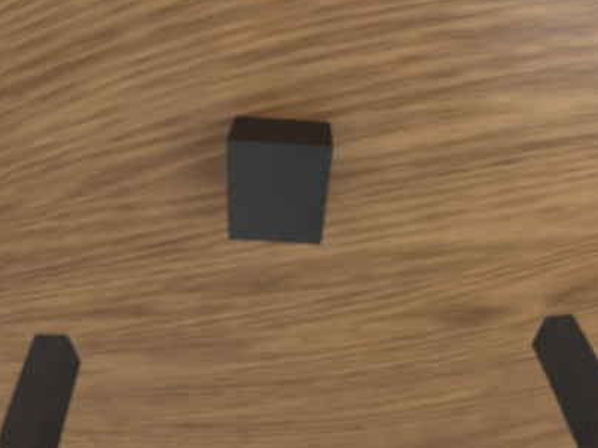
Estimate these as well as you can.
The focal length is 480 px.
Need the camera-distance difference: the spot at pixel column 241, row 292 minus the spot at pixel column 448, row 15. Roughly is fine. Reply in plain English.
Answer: The spot at pixel column 241, row 292 is farther from the camera than the spot at pixel column 448, row 15 by 9 centimetres.
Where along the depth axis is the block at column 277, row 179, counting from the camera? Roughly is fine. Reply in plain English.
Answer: From the viewpoint of this photo, the block at column 277, row 179 is 20 centimetres away.
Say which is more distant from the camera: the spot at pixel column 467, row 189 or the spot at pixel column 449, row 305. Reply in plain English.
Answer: Of the spot at pixel column 467, row 189 and the spot at pixel column 449, row 305, the camera is farther from the spot at pixel column 449, row 305.
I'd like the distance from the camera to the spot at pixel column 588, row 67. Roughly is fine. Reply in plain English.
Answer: The spot at pixel column 588, row 67 has a depth from the camera of 19 centimetres.
